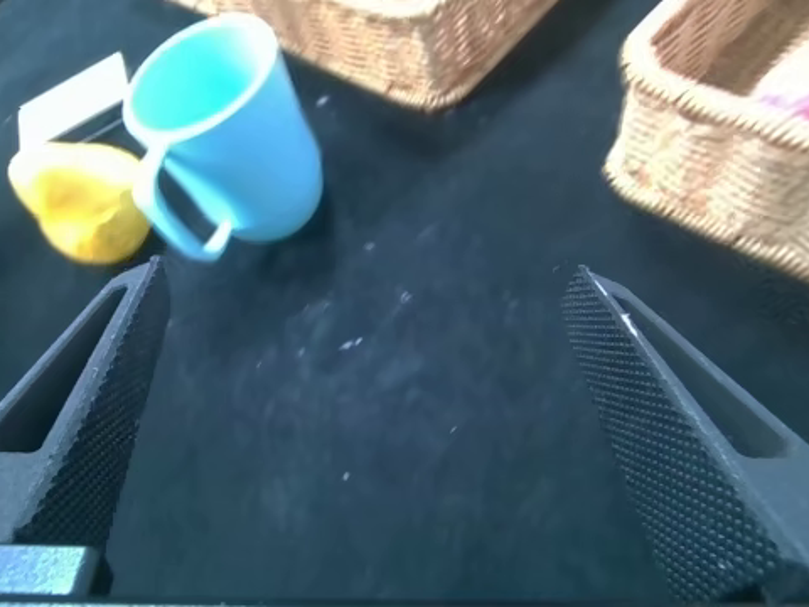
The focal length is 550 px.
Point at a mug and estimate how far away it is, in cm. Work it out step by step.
Location: (263, 177)
Edge pixels: (173, 35), (251, 240)
Span in the image = √((251 - 173)² + (240 - 35)²) = 219 px
Actual span ≈ 11.1 cm
Depth = focal length · actual span / span in the image = 550 · 11.1 / 219 = 27.9 cm
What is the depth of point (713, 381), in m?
0.090
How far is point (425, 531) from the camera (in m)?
0.223
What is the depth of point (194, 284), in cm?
32.5
